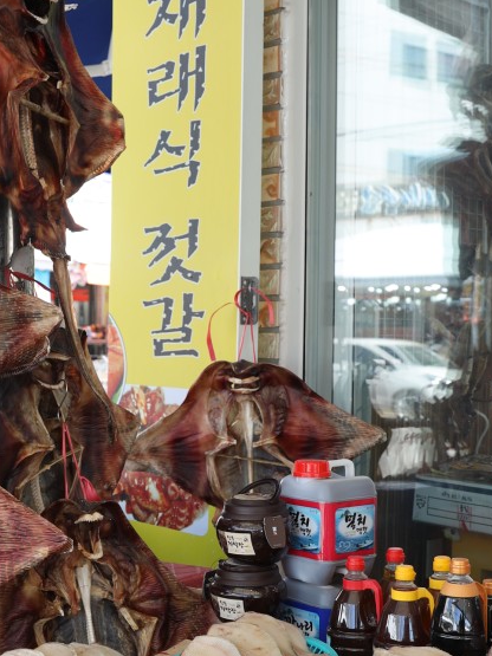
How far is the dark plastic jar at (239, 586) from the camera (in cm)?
266.4
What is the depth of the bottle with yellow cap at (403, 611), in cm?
234.0
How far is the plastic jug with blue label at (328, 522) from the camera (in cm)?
271.3
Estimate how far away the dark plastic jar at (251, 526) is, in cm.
268.4
